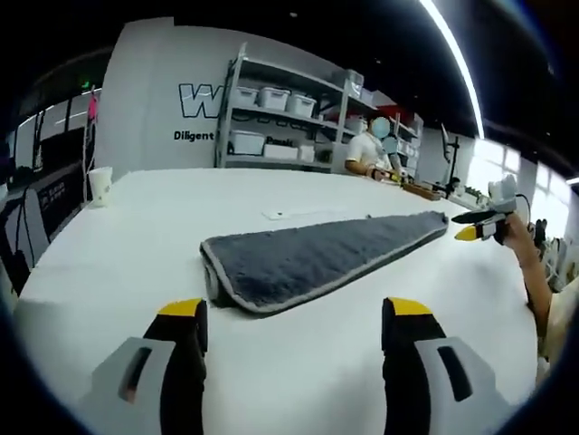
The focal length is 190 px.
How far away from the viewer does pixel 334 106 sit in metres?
2.845

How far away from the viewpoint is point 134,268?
16.1 cm

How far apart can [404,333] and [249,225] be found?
294mm

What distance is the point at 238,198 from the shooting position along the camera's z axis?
45.3cm

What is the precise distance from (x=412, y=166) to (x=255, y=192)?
16.774 feet

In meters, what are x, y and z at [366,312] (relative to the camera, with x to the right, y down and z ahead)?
(0.077, 0.098, 0.172)

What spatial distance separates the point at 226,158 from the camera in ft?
6.247

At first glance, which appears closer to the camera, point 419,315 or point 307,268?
point 419,315

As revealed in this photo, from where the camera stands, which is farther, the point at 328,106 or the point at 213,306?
the point at 328,106

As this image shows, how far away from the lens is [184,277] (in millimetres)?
176

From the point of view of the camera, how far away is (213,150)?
2.247 m

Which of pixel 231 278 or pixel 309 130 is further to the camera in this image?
pixel 309 130

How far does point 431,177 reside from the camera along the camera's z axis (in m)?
4.444

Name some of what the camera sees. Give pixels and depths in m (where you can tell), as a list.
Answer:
- white table (118, 263)
- grey towel (317, 256): 0.230 m

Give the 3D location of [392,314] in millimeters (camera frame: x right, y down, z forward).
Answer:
(54, 53, 85)

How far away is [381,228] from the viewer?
350 millimetres

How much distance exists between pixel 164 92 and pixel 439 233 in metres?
2.752

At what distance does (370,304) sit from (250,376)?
145mm
